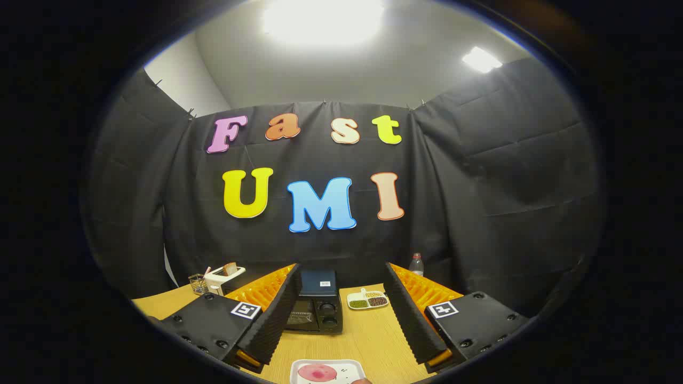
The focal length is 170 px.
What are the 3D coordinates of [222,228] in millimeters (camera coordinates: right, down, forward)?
(-654, 179, 742)

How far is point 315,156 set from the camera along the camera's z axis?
94.2 cm

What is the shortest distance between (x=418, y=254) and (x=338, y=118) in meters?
1.032

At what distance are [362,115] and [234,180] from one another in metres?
0.956

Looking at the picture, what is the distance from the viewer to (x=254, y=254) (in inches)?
29.30

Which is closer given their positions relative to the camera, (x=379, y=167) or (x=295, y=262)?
(x=295, y=262)

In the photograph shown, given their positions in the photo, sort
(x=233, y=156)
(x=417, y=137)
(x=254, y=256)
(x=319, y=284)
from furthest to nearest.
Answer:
1. (x=417, y=137)
2. (x=233, y=156)
3. (x=254, y=256)
4. (x=319, y=284)

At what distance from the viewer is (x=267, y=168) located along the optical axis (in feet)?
2.888

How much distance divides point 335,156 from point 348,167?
0.355 feet

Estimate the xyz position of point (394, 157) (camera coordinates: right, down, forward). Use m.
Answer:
(0.296, -0.292, 1.021)

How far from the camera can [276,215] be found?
32.23 inches

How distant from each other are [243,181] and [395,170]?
2.866 feet

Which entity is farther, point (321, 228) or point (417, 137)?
point (417, 137)

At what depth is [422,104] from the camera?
1059mm

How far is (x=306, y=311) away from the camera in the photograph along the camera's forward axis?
34.0 centimetres

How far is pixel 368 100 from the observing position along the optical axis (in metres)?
1.304

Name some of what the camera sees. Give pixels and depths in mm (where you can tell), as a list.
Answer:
- white dish (368,300): 547 mm
- dark toaster oven (316,306): 335 mm
- white tray (327,372)
- white toaster (223,277): 444 mm
- wooden table (368,335)
- wire holder (198,283)

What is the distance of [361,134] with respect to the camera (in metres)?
1.039
